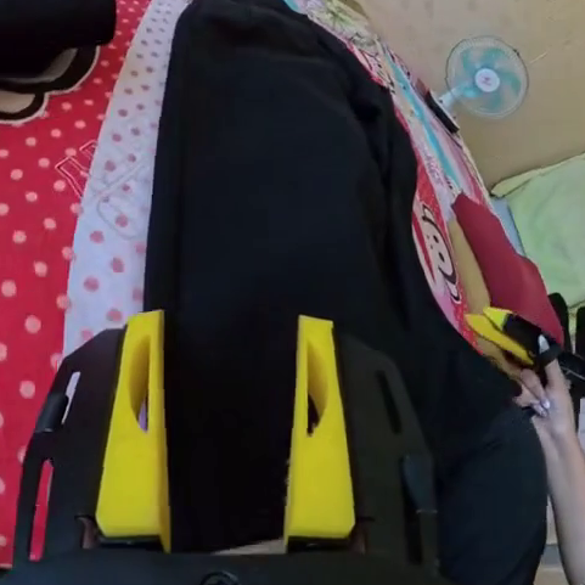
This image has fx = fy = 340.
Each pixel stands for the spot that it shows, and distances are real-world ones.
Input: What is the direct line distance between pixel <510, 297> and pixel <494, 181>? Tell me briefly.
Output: roughly 2.01 meters
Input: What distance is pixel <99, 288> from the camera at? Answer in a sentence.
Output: The depth is 0.22 meters.
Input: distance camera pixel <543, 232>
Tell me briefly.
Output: About 2.03 meters.
